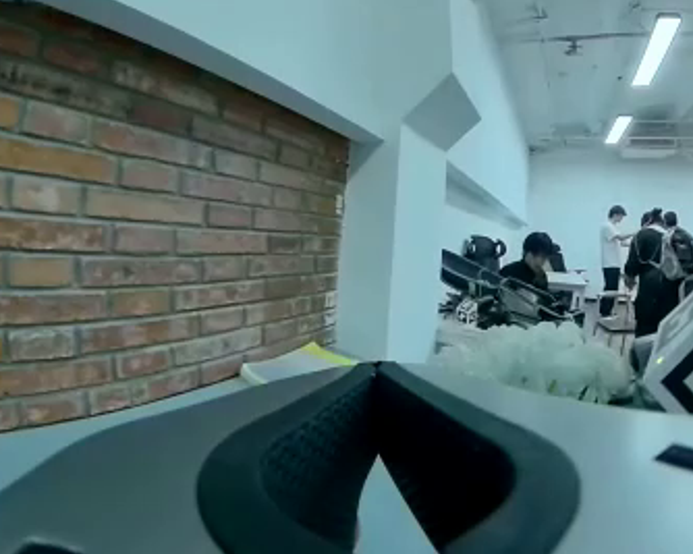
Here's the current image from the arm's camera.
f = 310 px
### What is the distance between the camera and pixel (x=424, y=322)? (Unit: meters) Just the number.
1.151

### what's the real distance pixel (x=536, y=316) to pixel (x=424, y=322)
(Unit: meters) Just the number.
0.539

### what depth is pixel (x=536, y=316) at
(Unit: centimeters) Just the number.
124.4

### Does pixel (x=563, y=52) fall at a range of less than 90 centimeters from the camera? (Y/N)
N.

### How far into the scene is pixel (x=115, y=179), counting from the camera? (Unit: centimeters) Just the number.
46.7

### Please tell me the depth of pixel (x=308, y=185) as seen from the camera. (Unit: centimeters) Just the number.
85.9

